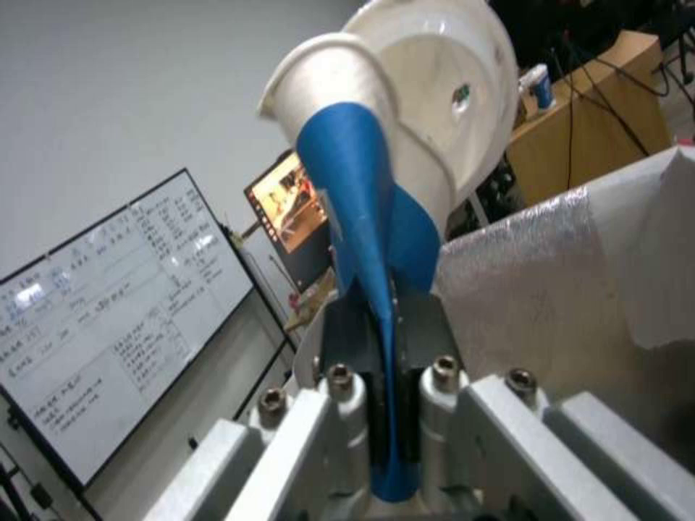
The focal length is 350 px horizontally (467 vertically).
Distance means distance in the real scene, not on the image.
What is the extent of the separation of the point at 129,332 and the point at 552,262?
7.990 feet

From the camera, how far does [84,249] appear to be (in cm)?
208.8

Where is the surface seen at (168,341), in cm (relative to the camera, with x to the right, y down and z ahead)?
(-118.0, 38.3, 231.6)

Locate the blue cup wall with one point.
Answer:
(362, 218)

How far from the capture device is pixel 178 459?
2371mm

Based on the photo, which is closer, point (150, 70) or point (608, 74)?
point (608, 74)

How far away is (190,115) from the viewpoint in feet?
9.966

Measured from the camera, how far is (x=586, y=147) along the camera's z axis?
1384mm

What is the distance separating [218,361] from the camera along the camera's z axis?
9.142 feet

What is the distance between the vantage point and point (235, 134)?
3360 mm

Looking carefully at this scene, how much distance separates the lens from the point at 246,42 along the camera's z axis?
12.410 feet

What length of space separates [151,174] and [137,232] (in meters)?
0.483

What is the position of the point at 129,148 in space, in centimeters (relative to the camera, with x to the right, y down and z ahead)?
(-160.5, -64.4, 258.2)

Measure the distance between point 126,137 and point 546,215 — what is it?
9.891 ft

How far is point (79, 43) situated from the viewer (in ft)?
8.216

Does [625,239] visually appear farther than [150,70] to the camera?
No

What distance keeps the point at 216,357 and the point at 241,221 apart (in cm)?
91.9

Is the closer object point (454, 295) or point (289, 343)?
point (454, 295)
